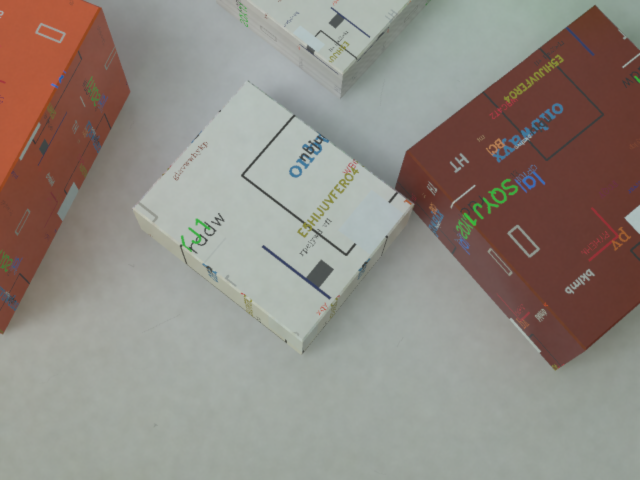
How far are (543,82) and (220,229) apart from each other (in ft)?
0.469

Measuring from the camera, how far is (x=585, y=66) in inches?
16.42

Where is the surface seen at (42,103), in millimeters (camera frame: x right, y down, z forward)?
(-101, -50, 373)

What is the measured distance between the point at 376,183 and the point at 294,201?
3.4 cm

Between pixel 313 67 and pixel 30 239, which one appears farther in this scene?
pixel 313 67

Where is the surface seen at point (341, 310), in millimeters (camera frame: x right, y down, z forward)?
(9, 30, 433)

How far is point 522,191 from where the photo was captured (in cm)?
40.1

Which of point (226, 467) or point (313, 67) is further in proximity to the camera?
point (313, 67)

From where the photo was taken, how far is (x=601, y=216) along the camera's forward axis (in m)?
0.399

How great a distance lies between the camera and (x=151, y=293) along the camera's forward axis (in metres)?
0.432

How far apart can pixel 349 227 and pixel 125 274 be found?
9.9 cm

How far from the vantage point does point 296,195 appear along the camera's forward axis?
41.6 cm

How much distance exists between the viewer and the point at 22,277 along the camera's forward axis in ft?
1.376

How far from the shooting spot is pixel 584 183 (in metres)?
0.403

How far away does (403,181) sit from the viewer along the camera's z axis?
0.431 metres

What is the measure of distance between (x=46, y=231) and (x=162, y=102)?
0.079 m

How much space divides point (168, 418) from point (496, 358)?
0.138 metres

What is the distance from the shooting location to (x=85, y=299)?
43.1 cm

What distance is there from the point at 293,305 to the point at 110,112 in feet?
0.395

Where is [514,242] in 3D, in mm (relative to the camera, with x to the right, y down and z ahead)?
(75, 1, 395)
